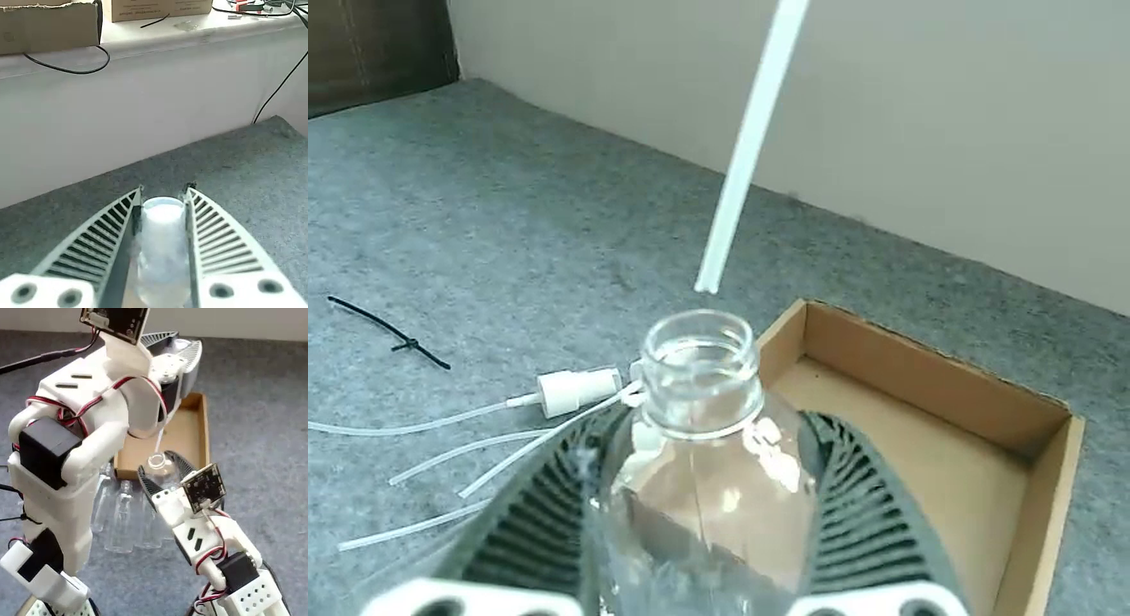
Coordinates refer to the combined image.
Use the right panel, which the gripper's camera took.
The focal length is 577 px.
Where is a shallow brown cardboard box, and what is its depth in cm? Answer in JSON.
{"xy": [926, 435], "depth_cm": 31.6}
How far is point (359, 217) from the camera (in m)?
0.451
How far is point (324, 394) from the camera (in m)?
0.310
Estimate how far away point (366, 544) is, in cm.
24.7
